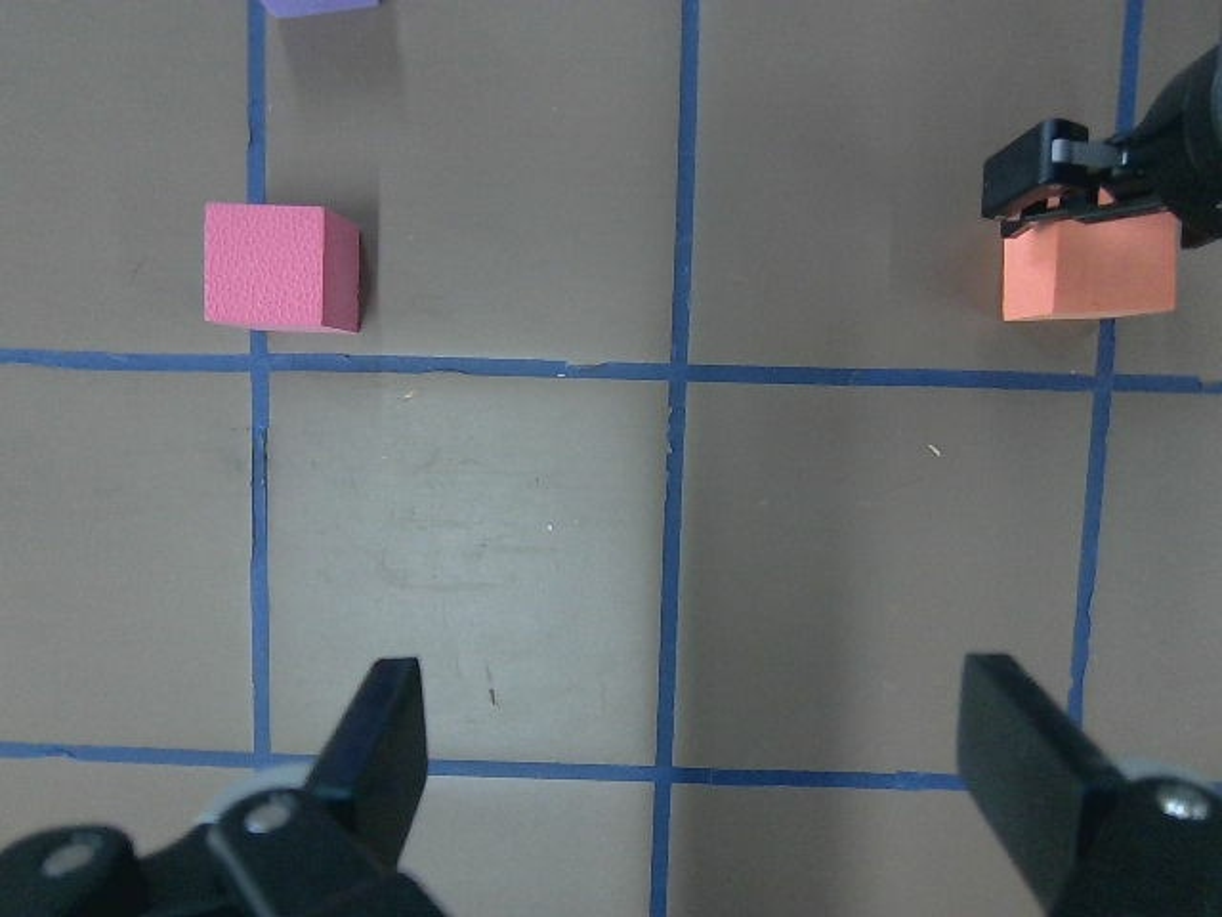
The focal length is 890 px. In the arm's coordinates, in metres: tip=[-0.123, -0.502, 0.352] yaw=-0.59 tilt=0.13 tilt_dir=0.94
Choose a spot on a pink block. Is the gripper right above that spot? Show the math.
Pink block: pixel (281, 266)
Where the gripper would land: (659, 474)
Offset right in the image: about -0.187 m
Offset up in the image: about 0.114 m
Image right, in the arm's axes = (cos(yaw), sin(yaw)) = (cos(-0.59), sin(-0.59)) = (0.831, -0.556)
Image up, in the arm's axes = (-sin(yaw), cos(yaw)) = (0.556, 0.831)
Move = offset right * image right + offset up * image up = -0.187 * (0.831, -0.556) + 0.114 * (0.556, 0.831) = (-0.092, 0.199) m
Goal = tip + move = (-0.123, -0.502) + (-0.092, 0.199) = (-0.215, -0.303) m
Distance to move = sqrt((-0.092)^2 + 0.199^2) = 0.219 m
Lined up (within 0.02 m)? 0.219 >= 0.02, so no
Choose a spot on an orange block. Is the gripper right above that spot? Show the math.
Orange block: pixel (1072, 268)
Where the gripper would land: (659, 474)
Offset right in the image: about 0.204 m
Offset up in the image: about 0.104 m
Image right, in the arm's axes = (cos(yaw), sin(yaw)) = (cos(-0.59), sin(-0.59)) = (0.831, -0.556)
Image up, in the arm's axes = (-sin(yaw), cos(yaw)) = (0.556, 0.831)
Move = offset right * image right + offset up * image up = 0.204 * (0.831, -0.556) + 0.104 * (0.556, 0.831) = (0.227, -0.027) m
Goal = tip + move = (-0.123, -0.502) + (0.227, -0.027) = (0.104, -0.529) m
Distance to move = sqrt(0.227^2 + (-0.027)^2) = 0.229 m
Lined up (within 0.02 m)? 0.229 >= 0.02, so no
